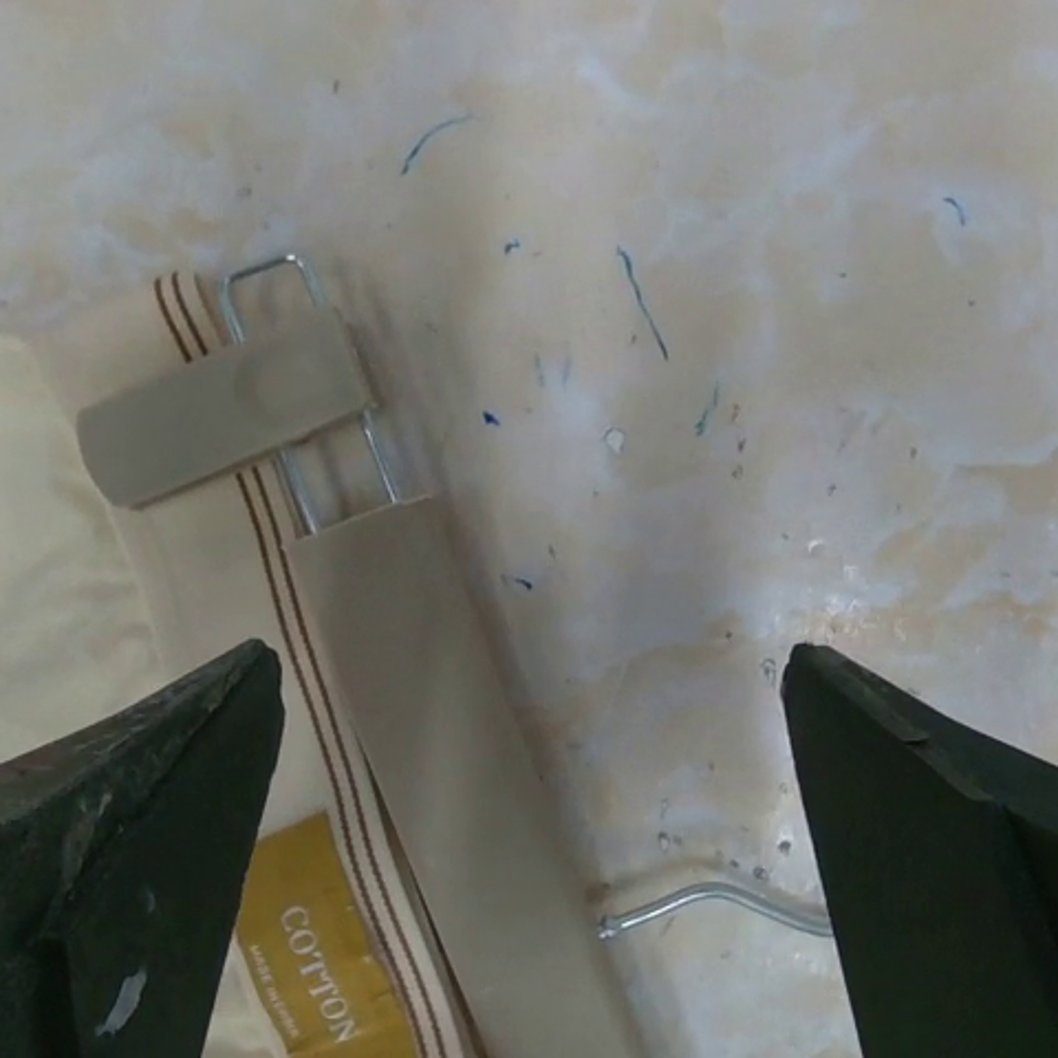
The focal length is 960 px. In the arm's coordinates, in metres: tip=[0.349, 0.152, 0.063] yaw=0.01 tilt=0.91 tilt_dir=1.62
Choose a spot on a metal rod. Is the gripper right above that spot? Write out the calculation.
Metal rod: at (717, 891)
Spot straight below the gripper: (554, 644)
Offset right in the image ≈ 0.033 m
Offset up in the image ≈ -0.051 m
Image right, in the arm's axes = (cos(yaw), sin(yaw)) = (cos(0.01), sin(0.01)) = (1.000, 0.010)
Image up, in the arm's axes = (-sin(yaw), cos(yaw)) = (-0.010, 1.000)
Move = offset right · image right + offset up · image up = 0.033 · (1.000, 0.010) + (-0.051) · (-0.010, 1.000) = (0.034, -0.051) m
New position = tip + move = (0.349, 0.152) + (0.034, -0.051) = (0.383, 0.101) m
Length of the move = √(0.034² + (-0.051)²) = 0.061 m
Lined up (within 0.02 m)? 0.061 ≥ 0.02, so no
